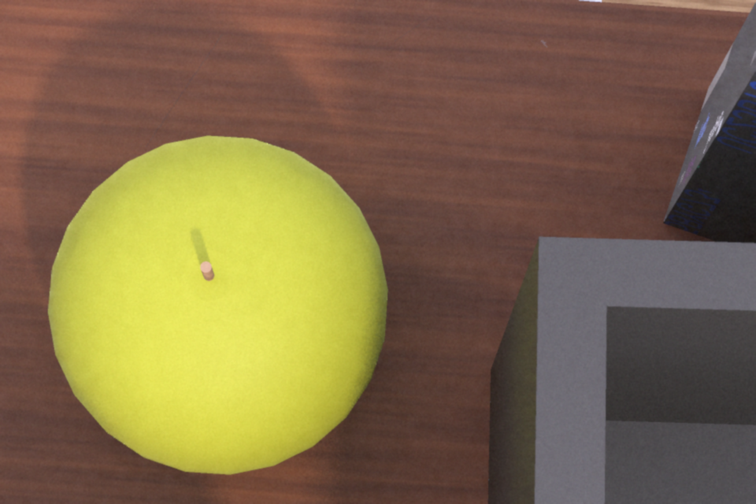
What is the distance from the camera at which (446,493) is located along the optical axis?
23.12 inches

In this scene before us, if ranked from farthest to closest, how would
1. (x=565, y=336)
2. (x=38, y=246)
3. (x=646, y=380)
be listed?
(x=38, y=246) → (x=646, y=380) → (x=565, y=336)

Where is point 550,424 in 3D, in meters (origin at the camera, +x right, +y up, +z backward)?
(0.031, -0.031, -0.420)

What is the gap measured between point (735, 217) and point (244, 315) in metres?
0.13

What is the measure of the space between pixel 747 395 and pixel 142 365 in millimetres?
140

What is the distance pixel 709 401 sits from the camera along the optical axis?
1.794ft

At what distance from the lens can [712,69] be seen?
0.61m

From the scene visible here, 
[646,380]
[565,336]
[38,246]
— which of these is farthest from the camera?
[38,246]

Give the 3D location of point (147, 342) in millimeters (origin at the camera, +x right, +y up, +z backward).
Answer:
(-52, -20, -522)

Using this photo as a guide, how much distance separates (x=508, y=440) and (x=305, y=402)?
0.05 metres

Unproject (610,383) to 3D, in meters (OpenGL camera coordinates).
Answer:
(0.053, -0.030, -0.522)

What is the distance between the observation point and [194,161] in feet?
1.76

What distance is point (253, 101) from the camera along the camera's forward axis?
23.90 inches

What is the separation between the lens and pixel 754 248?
1.400ft

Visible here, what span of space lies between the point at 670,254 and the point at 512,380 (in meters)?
0.08

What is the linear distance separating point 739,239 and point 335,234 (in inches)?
4.53

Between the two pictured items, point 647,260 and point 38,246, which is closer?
point 647,260

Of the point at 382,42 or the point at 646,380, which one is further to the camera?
the point at 382,42

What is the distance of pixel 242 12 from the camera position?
0.61m

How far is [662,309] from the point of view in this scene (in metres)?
0.43

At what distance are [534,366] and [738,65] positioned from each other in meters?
0.12

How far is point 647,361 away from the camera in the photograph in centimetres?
48.9

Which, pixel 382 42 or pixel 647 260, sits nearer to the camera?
pixel 647 260
